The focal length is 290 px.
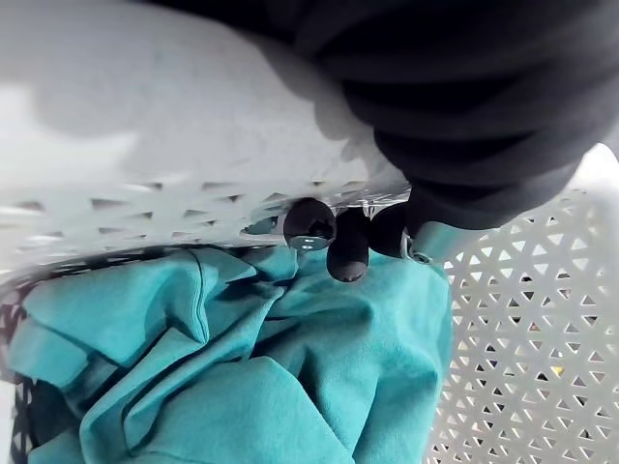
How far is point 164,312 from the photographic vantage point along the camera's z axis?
0.106 meters

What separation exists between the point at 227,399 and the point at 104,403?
0.041 meters

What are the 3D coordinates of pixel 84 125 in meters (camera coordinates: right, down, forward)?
(-0.034, -0.017, 0.042)

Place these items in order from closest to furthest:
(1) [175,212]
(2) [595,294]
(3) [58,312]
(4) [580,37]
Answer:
(4) [580,37] < (1) [175,212] < (3) [58,312] < (2) [595,294]

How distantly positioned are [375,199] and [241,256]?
58 millimetres

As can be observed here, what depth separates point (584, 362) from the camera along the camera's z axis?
0.494 ft

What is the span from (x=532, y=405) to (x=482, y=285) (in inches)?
2.83

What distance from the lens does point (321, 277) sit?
0.131 m

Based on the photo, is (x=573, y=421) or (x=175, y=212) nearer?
(x=175, y=212)

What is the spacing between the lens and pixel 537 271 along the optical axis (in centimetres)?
16.0

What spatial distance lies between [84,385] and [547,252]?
218mm

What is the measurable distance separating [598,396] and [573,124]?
0.177 metres

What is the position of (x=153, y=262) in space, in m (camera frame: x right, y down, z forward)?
(-0.058, 0.008, 0.103)

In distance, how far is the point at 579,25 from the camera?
3.6 centimetres

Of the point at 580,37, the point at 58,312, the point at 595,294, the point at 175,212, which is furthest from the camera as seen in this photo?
the point at 595,294

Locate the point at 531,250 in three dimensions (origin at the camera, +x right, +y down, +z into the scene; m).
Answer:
(0.118, 0.005, 0.162)

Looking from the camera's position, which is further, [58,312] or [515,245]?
[515,245]

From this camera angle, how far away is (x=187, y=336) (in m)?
0.104

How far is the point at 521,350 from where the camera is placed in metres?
0.169

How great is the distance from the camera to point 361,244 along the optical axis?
106 millimetres

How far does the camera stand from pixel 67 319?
0.318ft

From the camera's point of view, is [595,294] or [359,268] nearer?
[359,268]

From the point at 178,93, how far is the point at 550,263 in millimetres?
187
